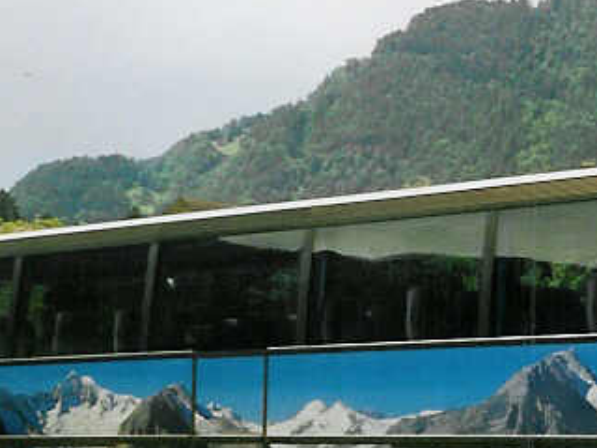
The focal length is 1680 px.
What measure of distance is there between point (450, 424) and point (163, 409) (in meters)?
3.14

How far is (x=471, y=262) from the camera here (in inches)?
483

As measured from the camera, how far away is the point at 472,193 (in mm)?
12443

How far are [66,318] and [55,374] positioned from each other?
51cm

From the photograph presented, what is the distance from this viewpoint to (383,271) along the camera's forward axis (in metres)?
12.9

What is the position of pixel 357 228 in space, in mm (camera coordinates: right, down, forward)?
(465, 37, 13248)

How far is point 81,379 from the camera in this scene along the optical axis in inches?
598

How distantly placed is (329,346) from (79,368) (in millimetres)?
2977

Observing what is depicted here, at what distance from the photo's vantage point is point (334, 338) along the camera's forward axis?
519 inches

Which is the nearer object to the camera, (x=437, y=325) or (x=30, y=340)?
(x=437, y=325)

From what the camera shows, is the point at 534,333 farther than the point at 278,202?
No

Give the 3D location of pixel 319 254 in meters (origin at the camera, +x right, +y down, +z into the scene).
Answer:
(0.17, 0.25, 13.45)

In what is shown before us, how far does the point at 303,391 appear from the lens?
1336cm

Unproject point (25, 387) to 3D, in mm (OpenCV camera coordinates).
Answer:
(-2491, 1499, 15685)

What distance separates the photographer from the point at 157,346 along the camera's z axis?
1458cm

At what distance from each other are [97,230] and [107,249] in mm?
275

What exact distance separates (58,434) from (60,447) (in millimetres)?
118

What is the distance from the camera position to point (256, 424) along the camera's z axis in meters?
13.7

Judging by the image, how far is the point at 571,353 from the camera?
11.5m

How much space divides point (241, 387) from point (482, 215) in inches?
108

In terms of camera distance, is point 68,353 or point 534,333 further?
point 68,353
